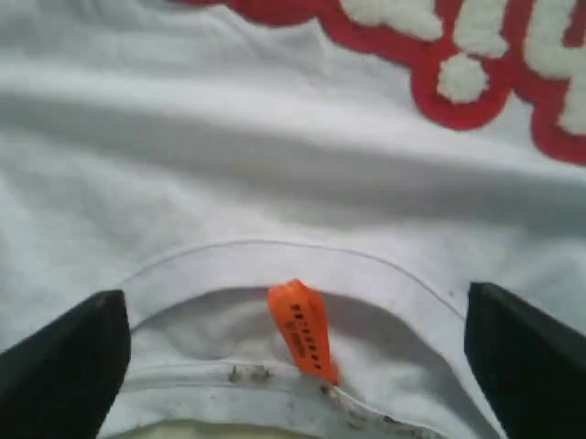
Give the two-axis move, ignoring depth, that centers the gripper on the orange neck tag at pixel (302, 330). (Unit: centimetres) Right by 0.3 centimeters, then down by 4.3 centimeters.
I need to center on the letters at pixel (458, 47). Shift left or right? Right.
Advance the TCP 8 centimeters along its approach direction: would it remain short of the orange neck tag at pixel (302, 330)? Answer yes or no. No.
How far in front of the end effector tip, along its axis, is the letters at pixel (458, 47), in centimetres? 9.1 centimeters.
I'm the arm. In my wrist camera, how far is the letters at pixel (458, 47) above or below where I'm pointing, in centimetres? Up by 6.5 centimeters.
